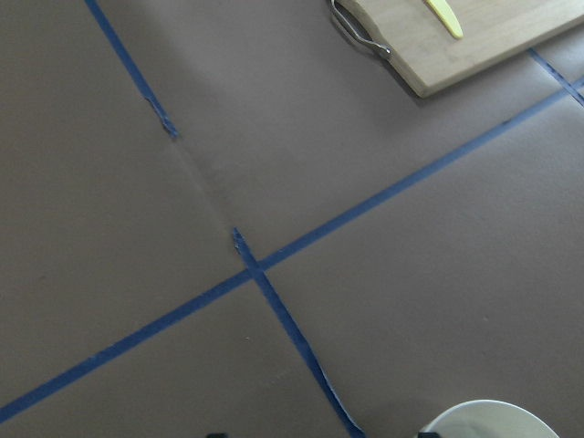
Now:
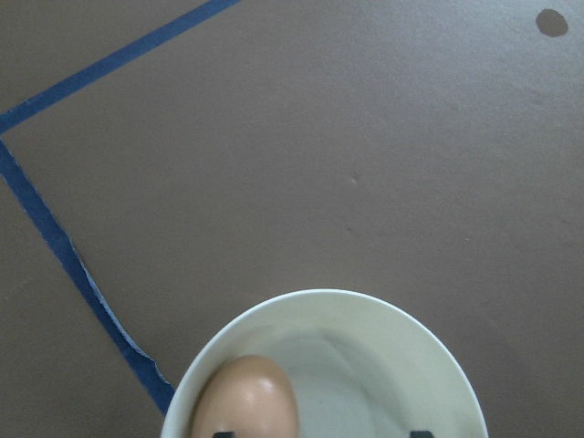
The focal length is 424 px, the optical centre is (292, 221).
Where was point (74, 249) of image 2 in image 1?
[312, 352]
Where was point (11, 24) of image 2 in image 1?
[265, 196]
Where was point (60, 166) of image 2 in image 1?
[301, 295]
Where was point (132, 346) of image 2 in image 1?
[351, 421]
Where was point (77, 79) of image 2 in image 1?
[308, 237]
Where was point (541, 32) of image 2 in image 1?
out of view
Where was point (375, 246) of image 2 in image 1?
[500, 366]
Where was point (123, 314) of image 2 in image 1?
[345, 399]
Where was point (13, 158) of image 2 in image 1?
[272, 288]
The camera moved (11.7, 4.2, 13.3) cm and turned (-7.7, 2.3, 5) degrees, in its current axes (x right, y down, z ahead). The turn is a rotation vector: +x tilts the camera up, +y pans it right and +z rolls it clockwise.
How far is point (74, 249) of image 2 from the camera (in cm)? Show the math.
Same point in image 1: (312, 352)
Lens distortion: small
With the camera's turn undone = (312, 352) rotated by (7.7, -2.3, -5) degrees = (303, 290)
Disparity in x = 303 - 74 = 229 px
Pixels from centre = 303 - 292 = 11 px
Depth = (focal length × move right - pixels from centre × move ahead) / disparity = (424 × 11.7 - 11 × 13.3) / 229 = (4960.8 - 146.3) / 229 = 4814.5 / 229 = 21.0 cm
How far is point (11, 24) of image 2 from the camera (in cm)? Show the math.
Same point in image 1: (265, 196)
Lens distortion: small
With the camera's turn undone = (265, 196) rotated by (7.7, -2.3, -5) degrees = (243, 141)
Disparity in x = 243 - 11 = 232 px
Pixels from centre = 243 - 292 = -49 px
Depth = (focal length × move right - pixels from centre × move ahead) / disparity = (424 × 11.7 - (-49) × 13.3) / 232 = (4960.8 - (-651.7)) / 232 = 5612.5 / 232 = 24.2 cm
